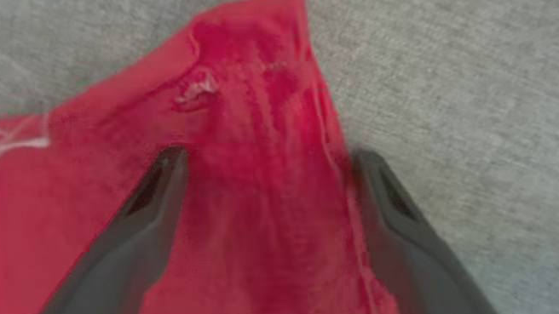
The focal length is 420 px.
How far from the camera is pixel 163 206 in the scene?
0.08 metres

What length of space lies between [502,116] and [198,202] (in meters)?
0.08

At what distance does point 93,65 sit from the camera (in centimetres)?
9.5

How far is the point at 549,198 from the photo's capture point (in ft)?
0.38

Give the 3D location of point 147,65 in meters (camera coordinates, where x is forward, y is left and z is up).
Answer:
(0.095, 0.031, 0.021)

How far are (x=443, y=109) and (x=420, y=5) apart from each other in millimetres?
26

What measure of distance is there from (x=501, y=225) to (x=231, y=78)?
8.2 centimetres

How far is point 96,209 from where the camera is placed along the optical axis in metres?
0.10

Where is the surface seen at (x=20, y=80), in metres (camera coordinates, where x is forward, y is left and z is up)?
(0.094, 0.062, 0.018)

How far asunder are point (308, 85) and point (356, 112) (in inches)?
0.56

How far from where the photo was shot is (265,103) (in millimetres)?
99

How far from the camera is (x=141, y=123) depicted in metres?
0.10

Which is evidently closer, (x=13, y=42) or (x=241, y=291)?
(x=13, y=42)

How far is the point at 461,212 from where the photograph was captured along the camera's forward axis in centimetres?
11.4

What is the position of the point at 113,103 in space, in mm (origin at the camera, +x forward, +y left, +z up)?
(97, 40, 13)

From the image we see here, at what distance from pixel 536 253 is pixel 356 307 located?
2.03 inches

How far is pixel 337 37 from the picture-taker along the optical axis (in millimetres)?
99

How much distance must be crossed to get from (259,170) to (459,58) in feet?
0.18

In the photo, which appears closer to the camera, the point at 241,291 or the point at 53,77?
the point at 53,77

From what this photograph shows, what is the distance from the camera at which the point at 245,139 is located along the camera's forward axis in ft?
0.33
